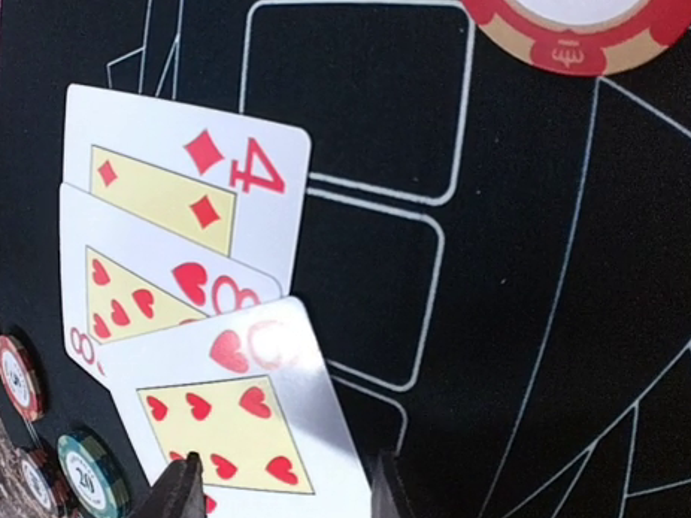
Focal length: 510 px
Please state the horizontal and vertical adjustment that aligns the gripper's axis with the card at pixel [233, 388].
1.3 centimetres left and 0.2 centimetres up
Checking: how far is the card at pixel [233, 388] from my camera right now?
about 11.6 centimetres
